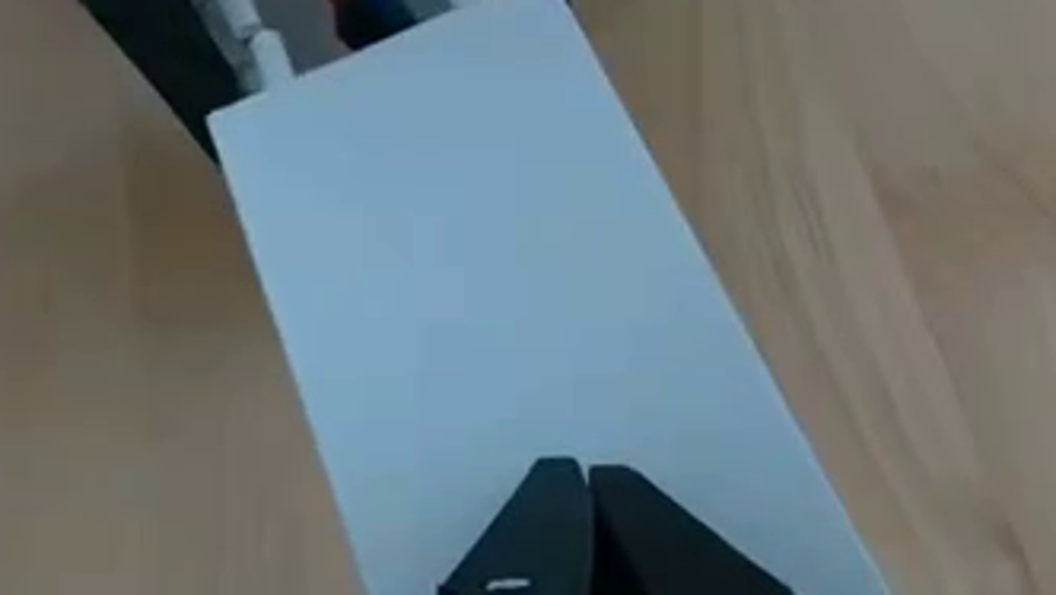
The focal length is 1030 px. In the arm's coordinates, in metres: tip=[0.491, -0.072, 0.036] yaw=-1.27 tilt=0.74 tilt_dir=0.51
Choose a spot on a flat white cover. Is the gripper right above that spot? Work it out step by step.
Flat white cover: at (513, 300)
Going straight down, the gripper lands at: (600, 560)
Offset right in the image ≈ -0.005 m
Offset up in the image ≈ 0.021 m
Image right, in the arm's axes = (cos(yaw), sin(yaw)) = (cos(-1.27), sin(-1.27)) = (0.296, -0.955)
Image up, in the arm's axes = (-sin(yaw), cos(yaw)) = (0.955, 0.296)
Move = offset right × image right + offset up × image up = -0.005 × (0.296, -0.955) + 0.021 × (0.955, 0.296) = (0.019, 0.011) m
New position = tip + move = (0.491, -0.072) + (0.019, 0.011) = (0.510, -0.061) m
Distance to move = √(0.019² + 0.011²) = 0.022 m
Lined up (within 0.02 m)? 0.022 ≥ 0.02, so no
